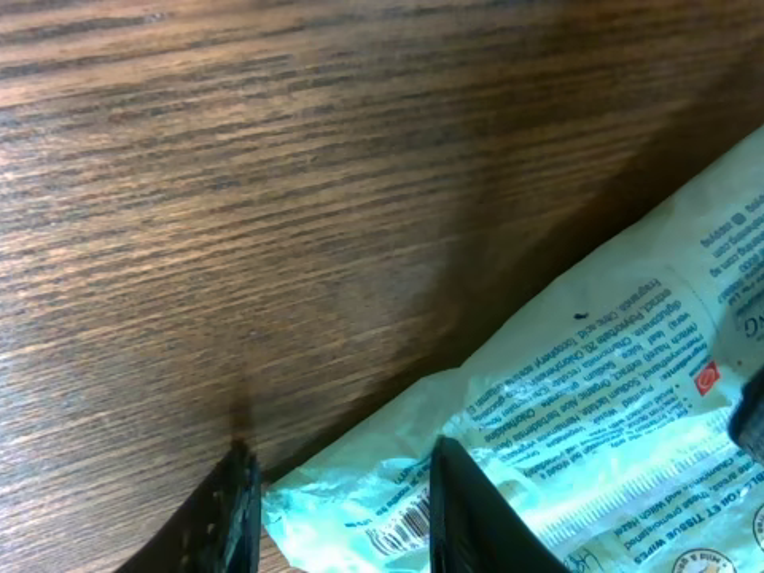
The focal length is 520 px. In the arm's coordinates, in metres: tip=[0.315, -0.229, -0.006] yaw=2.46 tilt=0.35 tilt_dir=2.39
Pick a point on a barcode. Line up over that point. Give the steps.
Barcode: at (401, 535)
Where the gripper would land: (341, 471)
Gap right in the picture ≈ 0.009 m
Gap up in the picture ≈ -0.012 m
Picture right, in the arm's axes = (cos(yaw), sin(yaw)) = (cos(2.46), sin(2.46)) = (-0.777, 0.630)
Picture up, in the arm's axes = (-sin(yaw), cos(yaw)) = (-0.630, -0.777)
Move = gap right · picture right + gap up · picture up = 0.009 · (-0.777, 0.630) + (-0.012) · (-0.630, -0.777) = (0.001, 0.015) m
Target = tip + move = (0.315, -0.229) + (0.001, 0.015) = (0.316, -0.214) m
Distance to move = √(0.001² + 0.015²) = 0.015 m
Lined up already (within 0.02 m)? 0.015 < 0.02, so yes
